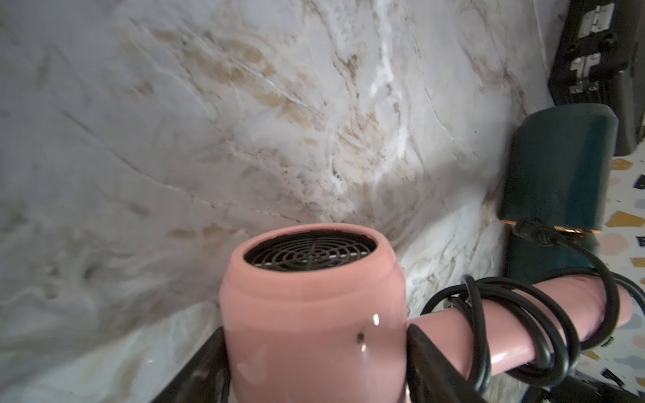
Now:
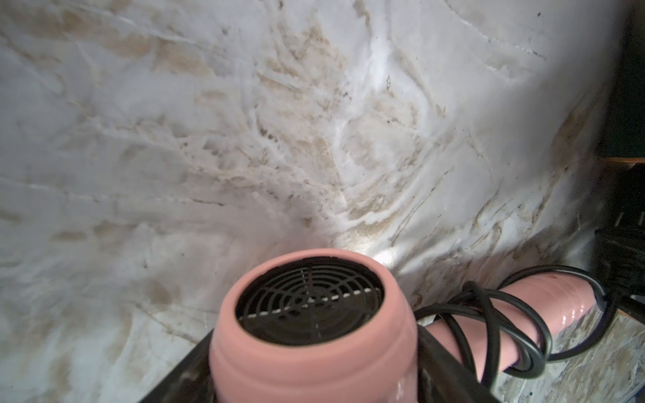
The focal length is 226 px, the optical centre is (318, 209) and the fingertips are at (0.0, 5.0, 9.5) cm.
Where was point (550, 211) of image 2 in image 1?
[479, 253]
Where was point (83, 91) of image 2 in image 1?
[229, 122]
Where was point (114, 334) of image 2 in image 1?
[189, 333]
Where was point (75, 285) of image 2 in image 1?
[171, 280]
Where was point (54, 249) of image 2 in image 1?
[166, 244]
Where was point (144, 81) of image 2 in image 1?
[270, 123]
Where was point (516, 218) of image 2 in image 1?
[462, 255]
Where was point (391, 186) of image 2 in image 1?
[400, 223]
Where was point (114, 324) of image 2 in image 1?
[192, 323]
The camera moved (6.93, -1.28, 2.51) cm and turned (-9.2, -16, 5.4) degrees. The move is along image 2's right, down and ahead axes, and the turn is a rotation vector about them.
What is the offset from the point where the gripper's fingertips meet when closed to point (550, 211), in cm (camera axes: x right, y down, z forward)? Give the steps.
Match in image 1: (479, 253)
Lens distortion: small
Corrected for the turn = (479, 253) rotated by (9.2, 16, -5.4) degrees = (601, 200)
Disparity in x = 601 - 550 = 51 px
Pixels from centre = 601 - 318 = 283 px
Depth = (focal length · move right - pixels from centre · move ahead) / disparity = (226 · 6.93 - 283 · 2.51) / 51 = (1566.18 - 710.33) / 51 = 855.85 / 51 = 16.8 cm
Right of the camera = (x - centre x) · depth / focal length = (550 - 318) · 16.8 / 226 = 17.2 cm
Down from the camera = (y - centre y) · depth / focal length = (211 - 209) · 16.8 / 226 = 0.1 cm
From the fingertips = (right, down, depth) - fingertips = (17.2, 0.1, 16.8) - (0.0, 5.0, 9.5) = (17.2, -4.9, 7.3) cm
Is that point where the fingertips would close? no
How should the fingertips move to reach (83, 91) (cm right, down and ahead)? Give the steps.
Match in image 1: (229, 122)
Lens distortion: small
Corrected for the turn = (229, 122) rotated by (9.2, 16, -5.4) degrees = (283, 92)
Disparity in x = 283 - 83 = 200 px
Pixels from centre = 283 - 318 = -35 px
Depth = (focal length · move right - pixels from centre · move ahead) / disparity = (226 · 6.93 - (-35) · 2.51) / 200 = (1566.18 - (-87.85)) / 200 = 1654.03 / 200 = 8.3 cm
Right of the camera ≈ -8.6 cm
Down from the camera ≈ -4.1 cm
From the fingertips = (right, down, depth) - fingertips = (-8.6, -4.1, 8.3) - (0.0, 5.0, 9.5) = (-8.6, -9.1, -1.2) cm
Is that point where the fingertips would close? no
